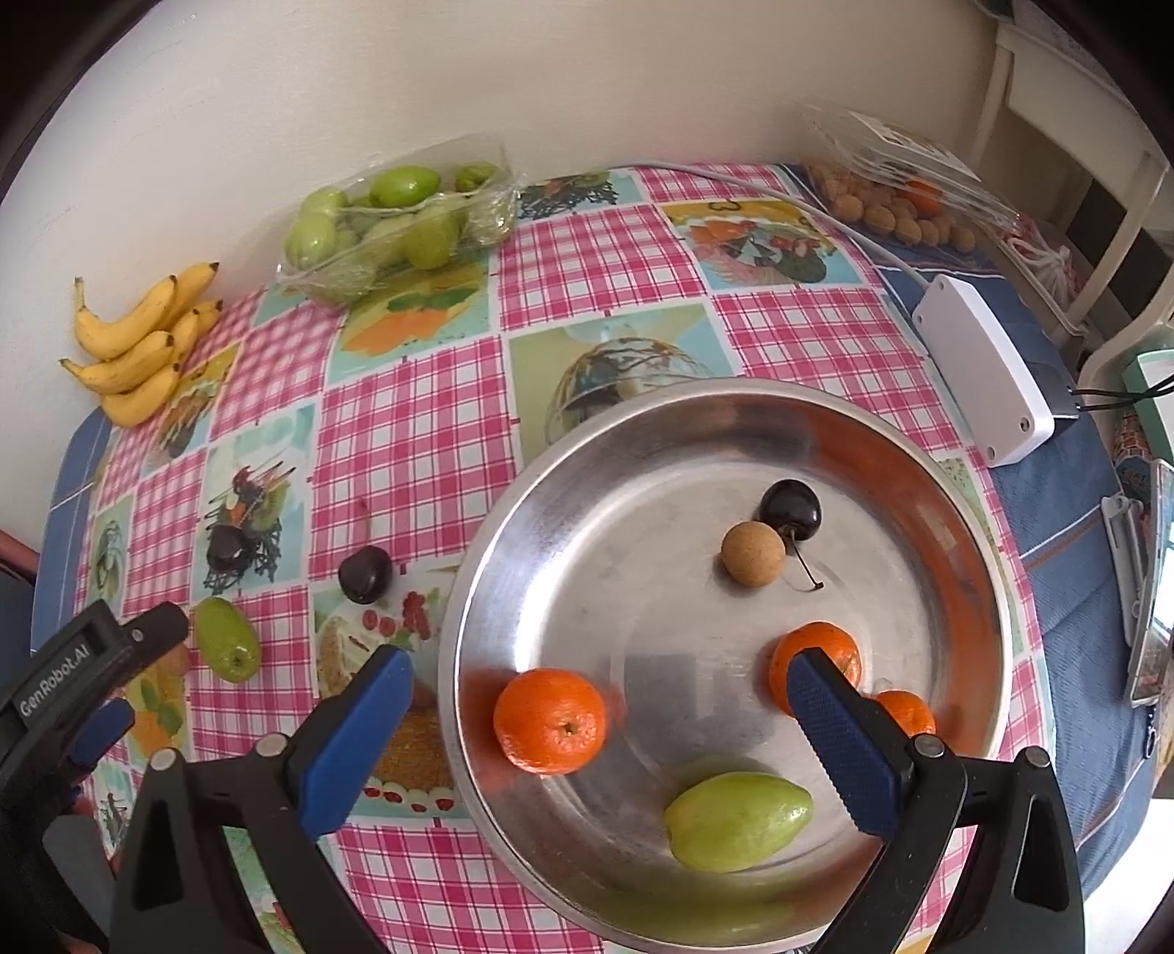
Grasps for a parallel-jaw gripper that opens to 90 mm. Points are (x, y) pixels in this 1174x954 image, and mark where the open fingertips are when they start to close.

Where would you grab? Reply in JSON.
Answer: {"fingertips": [[357, 627], [394, 531]]}

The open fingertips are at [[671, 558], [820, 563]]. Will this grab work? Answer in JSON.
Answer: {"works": true}

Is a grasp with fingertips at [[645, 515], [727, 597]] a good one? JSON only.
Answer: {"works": false, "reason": "slips"}

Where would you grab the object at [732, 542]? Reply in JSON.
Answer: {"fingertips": [[705, 522], [790, 600]]}

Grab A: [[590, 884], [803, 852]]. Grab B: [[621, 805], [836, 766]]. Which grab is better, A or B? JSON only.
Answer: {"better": "B", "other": "slips"}

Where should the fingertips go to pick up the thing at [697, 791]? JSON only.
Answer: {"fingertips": [[730, 741], [737, 872]]}

